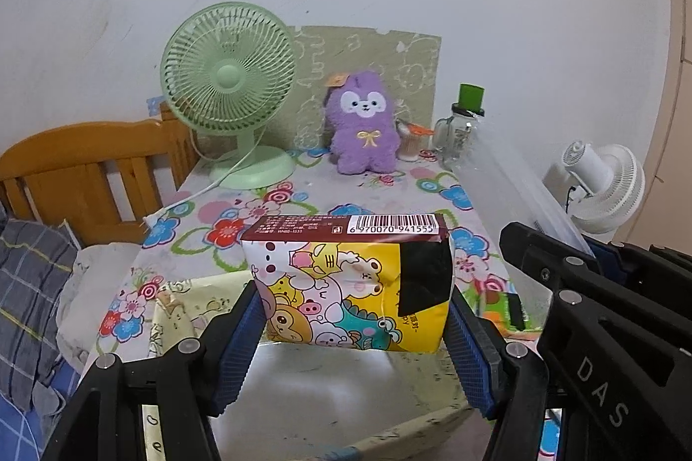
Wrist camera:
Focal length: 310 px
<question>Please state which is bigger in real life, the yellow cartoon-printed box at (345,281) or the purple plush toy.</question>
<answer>The purple plush toy</answer>
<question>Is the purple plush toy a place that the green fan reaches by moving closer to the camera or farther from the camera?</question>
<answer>Farther</answer>
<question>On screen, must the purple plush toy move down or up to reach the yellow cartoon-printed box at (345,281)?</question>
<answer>Down</answer>
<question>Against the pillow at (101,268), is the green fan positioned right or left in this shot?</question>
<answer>Right</answer>
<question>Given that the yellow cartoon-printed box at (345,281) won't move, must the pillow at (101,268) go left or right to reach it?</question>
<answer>Right</answer>
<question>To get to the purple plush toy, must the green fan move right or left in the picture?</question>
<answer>Right</answer>
